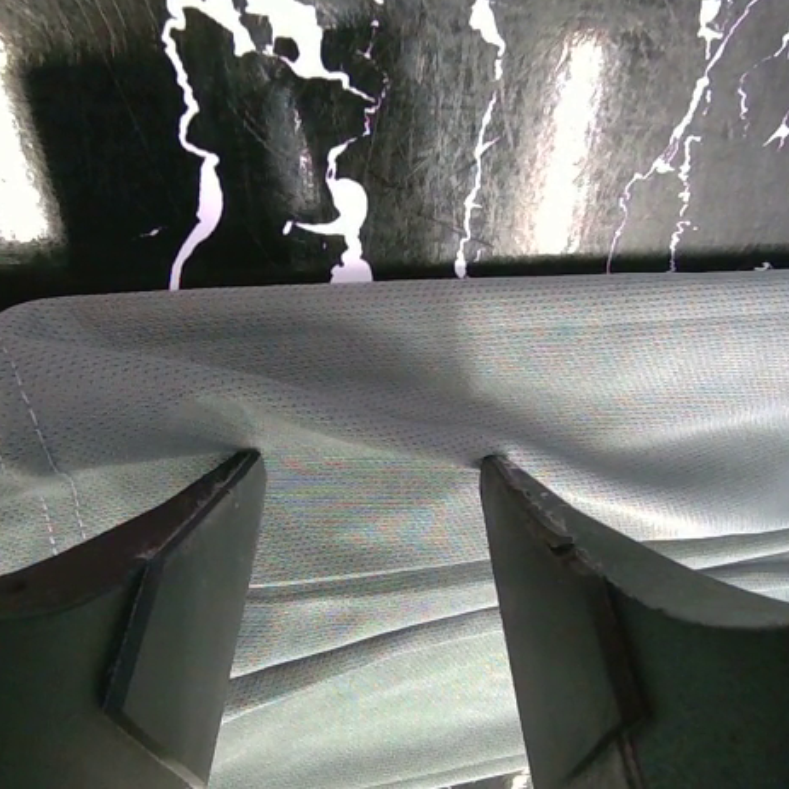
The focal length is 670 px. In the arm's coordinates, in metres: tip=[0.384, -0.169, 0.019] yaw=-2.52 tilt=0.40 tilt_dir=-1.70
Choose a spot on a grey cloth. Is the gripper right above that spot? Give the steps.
Grey cloth: pixel (726, 418)
Going straight down, the gripper lands at: (367, 472)
Error right in the picture ~ 0.091 m
Error up in the picture ~ 0.003 m
Picture right, in the arm's axes = (cos(yaw), sin(yaw)) = (cos(-2.52), sin(-2.52)) = (-0.813, -0.582)
Picture up, in the arm's axes = (-sin(yaw), cos(yaw)) = (0.582, -0.813)
Move = error right * picture right + error up * picture up = 0.091 * (-0.813, -0.582) + 0.003 * (0.582, -0.813) = (-0.072, -0.055) m
New position = tip + move = (0.384, -0.169) + (-0.072, -0.055) = (0.312, -0.224) m
Length of the move = sqrt((-0.072)**2 + (-0.055)**2) = 0.091 m
Lined up (within 0.02 m)? 0.091 >= 0.02, so no
